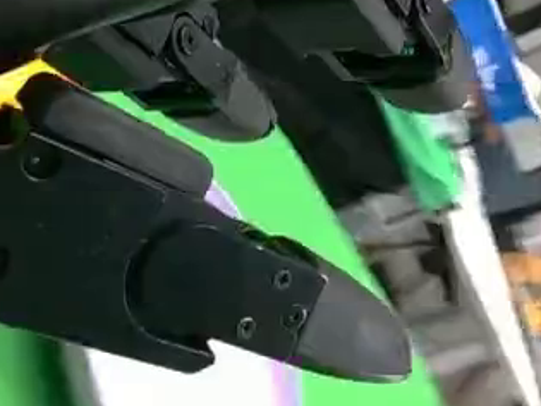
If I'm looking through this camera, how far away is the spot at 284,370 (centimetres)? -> Approximately 41.5 cm.
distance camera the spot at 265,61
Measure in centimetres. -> That's 100.3 cm.
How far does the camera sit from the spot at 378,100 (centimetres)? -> The spot at 378,100 sits about 100.7 cm away.
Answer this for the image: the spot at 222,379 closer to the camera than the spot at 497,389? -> yes
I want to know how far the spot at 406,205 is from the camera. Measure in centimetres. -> Somewhere near 113.1 cm.
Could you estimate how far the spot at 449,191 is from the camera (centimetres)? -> The camera is 108.9 cm from the spot at 449,191.
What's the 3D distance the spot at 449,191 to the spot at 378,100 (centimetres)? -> About 20.5 cm.
